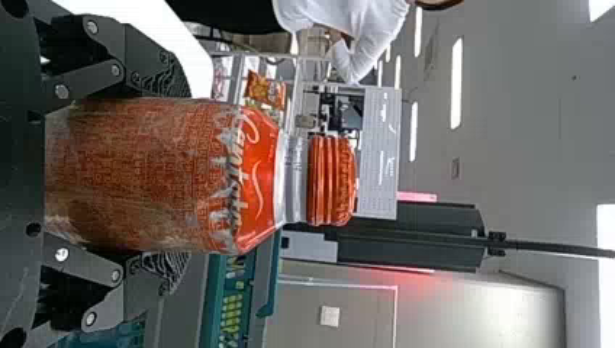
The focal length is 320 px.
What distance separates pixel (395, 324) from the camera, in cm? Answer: 205.0 centimeters
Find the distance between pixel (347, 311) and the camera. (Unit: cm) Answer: 219.8 centimeters
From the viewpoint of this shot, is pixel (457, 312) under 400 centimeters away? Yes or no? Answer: yes
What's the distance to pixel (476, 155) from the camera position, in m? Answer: 3.566 meters
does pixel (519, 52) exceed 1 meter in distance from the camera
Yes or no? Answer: yes
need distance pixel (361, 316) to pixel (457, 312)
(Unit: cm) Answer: 65.1 centimeters
